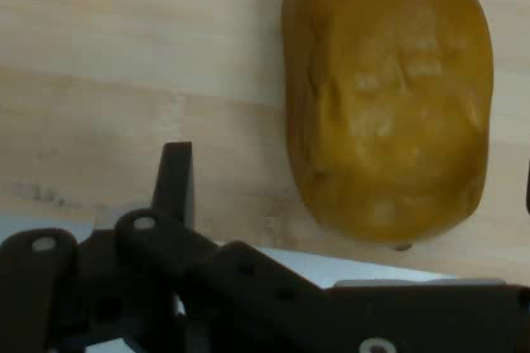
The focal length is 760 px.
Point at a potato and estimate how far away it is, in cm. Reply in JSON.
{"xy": [389, 62], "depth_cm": 19.2}
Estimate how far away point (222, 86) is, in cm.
23.8
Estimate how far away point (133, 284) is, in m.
0.13
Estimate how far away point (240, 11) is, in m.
0.24
